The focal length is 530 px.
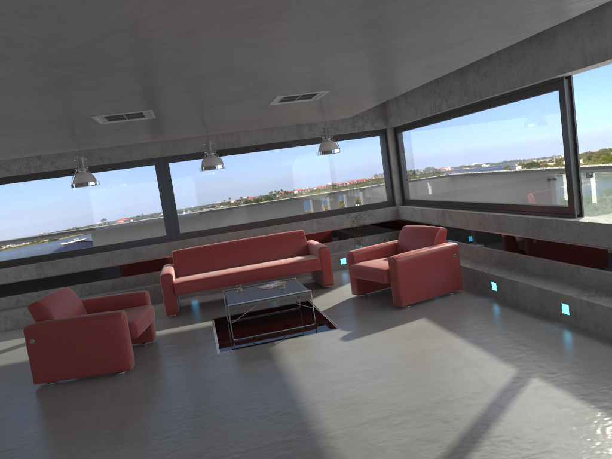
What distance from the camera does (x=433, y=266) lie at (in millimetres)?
6735

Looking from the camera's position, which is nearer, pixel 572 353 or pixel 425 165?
pixel 572 353

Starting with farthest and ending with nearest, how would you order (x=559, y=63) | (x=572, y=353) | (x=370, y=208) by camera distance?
(x=370, y=208) → (x=559, y=63) → (x=572, y=353)

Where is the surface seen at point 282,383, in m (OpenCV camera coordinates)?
(-0.21, 1.39, 4.78)

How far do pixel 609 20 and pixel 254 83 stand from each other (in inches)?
125

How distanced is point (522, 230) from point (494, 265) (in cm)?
72

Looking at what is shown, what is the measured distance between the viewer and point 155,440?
4.02 metres

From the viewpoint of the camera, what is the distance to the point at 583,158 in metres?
19.4

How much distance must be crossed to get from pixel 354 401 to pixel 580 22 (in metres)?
4.06

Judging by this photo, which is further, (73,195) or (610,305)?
(73,195)

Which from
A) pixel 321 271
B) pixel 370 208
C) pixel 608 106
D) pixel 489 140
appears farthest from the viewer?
pixel 608 106

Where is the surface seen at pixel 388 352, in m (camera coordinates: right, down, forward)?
(0.81, 1.20, 5.16)

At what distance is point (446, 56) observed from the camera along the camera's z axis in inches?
175

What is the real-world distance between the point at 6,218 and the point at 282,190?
4727 millimetres

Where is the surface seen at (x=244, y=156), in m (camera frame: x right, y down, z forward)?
(-1.12, -1.33, 9.66)

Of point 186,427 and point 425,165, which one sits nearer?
point 186,427

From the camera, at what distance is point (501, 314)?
19.2ft

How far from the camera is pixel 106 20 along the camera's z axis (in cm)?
240

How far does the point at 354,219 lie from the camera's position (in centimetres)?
1003

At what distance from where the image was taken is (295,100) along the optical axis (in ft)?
19.1

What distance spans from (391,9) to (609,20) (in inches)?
116

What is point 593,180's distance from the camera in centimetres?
847

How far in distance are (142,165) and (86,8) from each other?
23.9 ft
